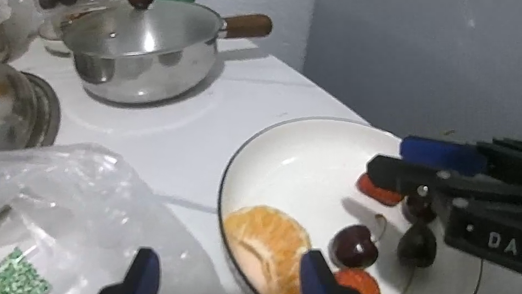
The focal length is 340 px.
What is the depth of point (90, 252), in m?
0.172
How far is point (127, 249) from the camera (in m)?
0.155
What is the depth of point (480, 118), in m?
0.350
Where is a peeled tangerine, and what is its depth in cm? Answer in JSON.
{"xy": [267, 244], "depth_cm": 18.1}
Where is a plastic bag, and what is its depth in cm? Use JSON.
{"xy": [74, 214], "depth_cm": 17.2}
